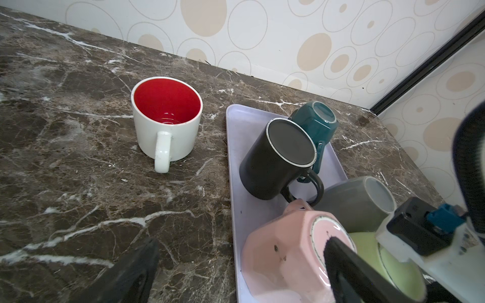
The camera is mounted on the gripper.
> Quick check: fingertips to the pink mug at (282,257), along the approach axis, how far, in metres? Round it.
0.03
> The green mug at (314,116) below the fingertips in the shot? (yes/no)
no
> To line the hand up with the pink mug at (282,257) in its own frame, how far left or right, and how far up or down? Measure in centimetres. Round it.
right: 4 / down: 5
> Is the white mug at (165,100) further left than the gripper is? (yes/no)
yes
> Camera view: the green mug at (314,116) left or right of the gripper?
right
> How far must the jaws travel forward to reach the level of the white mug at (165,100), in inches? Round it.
8
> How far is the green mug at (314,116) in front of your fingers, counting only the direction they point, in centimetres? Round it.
20
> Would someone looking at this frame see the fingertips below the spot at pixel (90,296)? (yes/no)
no
